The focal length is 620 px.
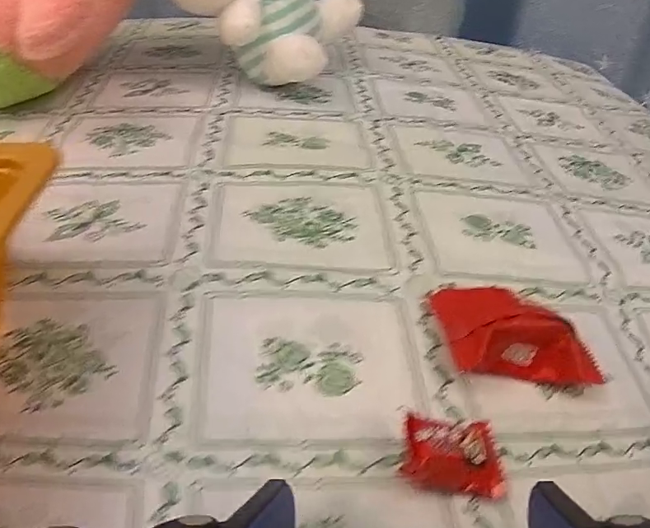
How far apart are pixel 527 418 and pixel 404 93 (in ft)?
0.976

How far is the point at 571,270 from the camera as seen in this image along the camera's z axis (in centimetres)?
28.7

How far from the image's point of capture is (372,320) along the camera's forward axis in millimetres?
245

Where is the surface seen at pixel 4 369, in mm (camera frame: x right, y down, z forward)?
(-123, 36, 209)

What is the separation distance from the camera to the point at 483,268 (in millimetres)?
279

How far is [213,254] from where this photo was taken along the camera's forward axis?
0.268m

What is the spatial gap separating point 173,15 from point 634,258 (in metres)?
0.495

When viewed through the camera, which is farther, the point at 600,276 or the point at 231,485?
the point at 600,276

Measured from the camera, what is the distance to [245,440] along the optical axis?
0.196 metres

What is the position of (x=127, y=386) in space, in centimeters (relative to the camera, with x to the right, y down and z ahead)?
(-7.2, 4.2, 20.9)

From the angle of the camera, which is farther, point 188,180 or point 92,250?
point 188,180

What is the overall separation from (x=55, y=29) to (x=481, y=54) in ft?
1.338

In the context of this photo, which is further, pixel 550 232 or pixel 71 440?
pixel 550 232

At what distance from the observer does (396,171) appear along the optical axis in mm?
341

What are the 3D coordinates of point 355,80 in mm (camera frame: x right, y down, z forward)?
(20, -141, 455)

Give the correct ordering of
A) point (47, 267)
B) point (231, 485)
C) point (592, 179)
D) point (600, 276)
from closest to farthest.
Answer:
1. point (231, 485)
2. point (47, 267)
3. point (600, 276)
4. point (592, 179)

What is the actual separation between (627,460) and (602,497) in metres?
0.023

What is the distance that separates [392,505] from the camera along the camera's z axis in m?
0.180

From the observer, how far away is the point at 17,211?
0.182 metres

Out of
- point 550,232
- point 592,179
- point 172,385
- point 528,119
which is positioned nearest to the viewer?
point 172,385

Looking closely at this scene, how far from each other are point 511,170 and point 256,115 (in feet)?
0.534

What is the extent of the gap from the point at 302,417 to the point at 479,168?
0.212m

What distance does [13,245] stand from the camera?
26.2 cm
